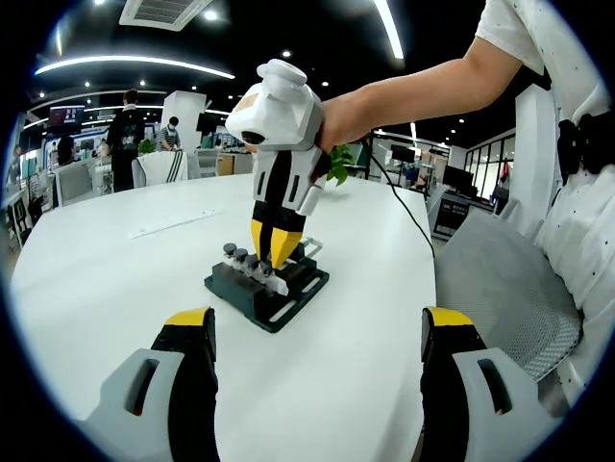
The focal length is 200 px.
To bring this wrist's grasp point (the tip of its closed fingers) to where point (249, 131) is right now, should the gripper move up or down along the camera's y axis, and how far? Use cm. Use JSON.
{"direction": "up", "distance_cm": 13.6}

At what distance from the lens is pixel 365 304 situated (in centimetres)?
27.7

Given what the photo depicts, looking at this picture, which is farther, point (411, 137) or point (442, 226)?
point (411, 137)

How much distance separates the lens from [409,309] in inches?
10.54

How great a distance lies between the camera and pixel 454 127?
15.940ft

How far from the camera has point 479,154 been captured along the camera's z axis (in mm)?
4478

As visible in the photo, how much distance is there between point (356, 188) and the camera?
135.7 cm

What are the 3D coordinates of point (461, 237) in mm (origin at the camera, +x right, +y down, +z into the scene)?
(339, 33, 376)

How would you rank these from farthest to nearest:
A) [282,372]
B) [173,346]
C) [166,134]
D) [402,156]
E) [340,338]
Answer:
[402,156], [166,134], [340,338], [282,372], [173,346]

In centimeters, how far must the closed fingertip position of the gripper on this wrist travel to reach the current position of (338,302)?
17.3

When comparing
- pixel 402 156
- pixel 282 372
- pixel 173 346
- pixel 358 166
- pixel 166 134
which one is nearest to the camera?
pixel 173 346

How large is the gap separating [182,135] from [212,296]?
5.963 metres

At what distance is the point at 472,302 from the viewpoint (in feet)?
0.733

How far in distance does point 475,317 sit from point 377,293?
0.552 ft

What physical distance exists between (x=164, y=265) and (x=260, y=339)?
8.87 inches

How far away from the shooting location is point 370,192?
1.236 meters

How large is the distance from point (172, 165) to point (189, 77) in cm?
497.1

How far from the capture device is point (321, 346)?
0.651ft

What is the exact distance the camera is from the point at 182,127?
14.133 feet

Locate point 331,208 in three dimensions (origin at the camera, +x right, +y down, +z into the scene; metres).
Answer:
(0.063, -0.054, 0.756)

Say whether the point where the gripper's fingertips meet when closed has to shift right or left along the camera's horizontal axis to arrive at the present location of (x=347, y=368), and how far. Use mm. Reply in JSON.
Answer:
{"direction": "right", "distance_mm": 32}

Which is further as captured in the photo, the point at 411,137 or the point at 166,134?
the point at 411,137

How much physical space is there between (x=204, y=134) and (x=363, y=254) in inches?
167.54

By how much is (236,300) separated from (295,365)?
106 mm

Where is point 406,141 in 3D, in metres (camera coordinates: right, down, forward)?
(3.116, -2.742, 5.925)

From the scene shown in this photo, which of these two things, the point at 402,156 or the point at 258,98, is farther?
the point at 402,156

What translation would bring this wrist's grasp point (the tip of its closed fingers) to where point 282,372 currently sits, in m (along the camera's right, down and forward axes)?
(-0.034, 0.090, 0.044)
